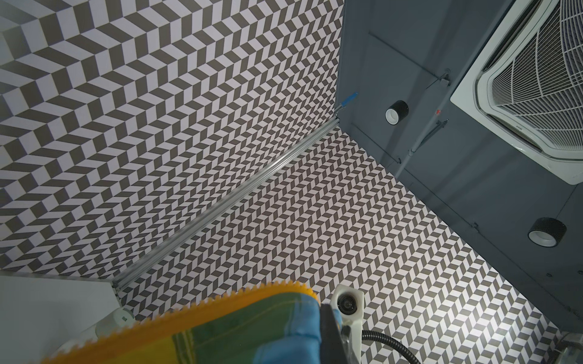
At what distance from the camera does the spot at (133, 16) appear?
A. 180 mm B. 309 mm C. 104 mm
B
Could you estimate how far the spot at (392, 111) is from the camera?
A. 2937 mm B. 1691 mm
B
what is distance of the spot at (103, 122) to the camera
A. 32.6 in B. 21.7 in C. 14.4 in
C
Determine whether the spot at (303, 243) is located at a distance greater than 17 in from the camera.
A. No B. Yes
B
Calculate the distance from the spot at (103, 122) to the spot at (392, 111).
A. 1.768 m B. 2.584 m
A
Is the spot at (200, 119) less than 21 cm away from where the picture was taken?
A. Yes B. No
B
